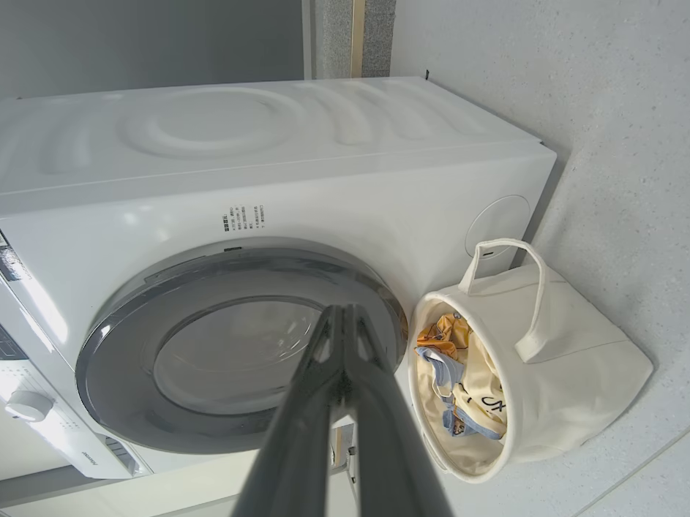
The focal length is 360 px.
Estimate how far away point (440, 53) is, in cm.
82.0
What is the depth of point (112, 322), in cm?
41.8
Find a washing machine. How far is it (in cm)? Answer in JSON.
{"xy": [130, 232], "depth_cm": 39.5}
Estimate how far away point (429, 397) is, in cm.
67.1
